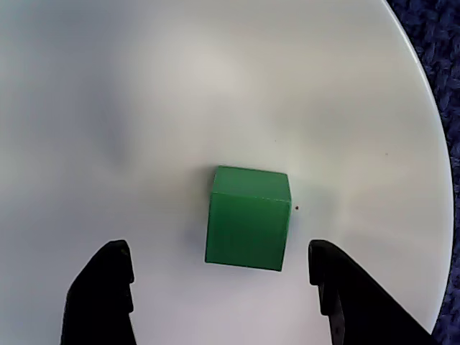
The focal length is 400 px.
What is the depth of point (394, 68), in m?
0.10
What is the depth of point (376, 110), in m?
0.11
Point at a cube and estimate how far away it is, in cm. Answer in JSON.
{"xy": [249, 205], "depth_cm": 9.6}
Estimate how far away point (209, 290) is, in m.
0.12
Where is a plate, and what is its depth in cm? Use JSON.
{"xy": [126, 98], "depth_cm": 10.5}
